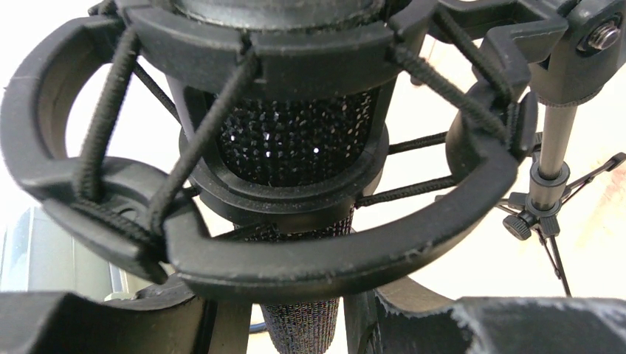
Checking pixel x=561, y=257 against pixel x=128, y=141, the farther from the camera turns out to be pixel x=128, y=141.
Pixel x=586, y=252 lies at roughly 0.29 meters from the camera.
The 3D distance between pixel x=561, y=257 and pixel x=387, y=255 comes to 0.34 meters.
